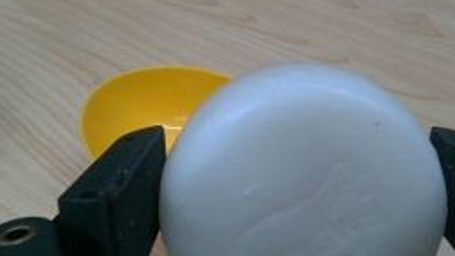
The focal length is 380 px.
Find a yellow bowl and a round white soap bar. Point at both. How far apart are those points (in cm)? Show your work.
Yellow bowl: at (154, 96), depth ≈ 19.6 cm
Round white soap bar: at (304, 189), depth ≈ 7.8 cm
Gap in the image plane ≈ 7.1 cm
Depth gap = 19.6 − 7.8 = 11.8 cm
Total distance = √(gap in the image plane² + depth gap²) = √(7.1² + 11.8²) = 13.8 cm
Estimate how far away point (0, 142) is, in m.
0.236
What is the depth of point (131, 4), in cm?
31.3
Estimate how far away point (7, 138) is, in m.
0.237
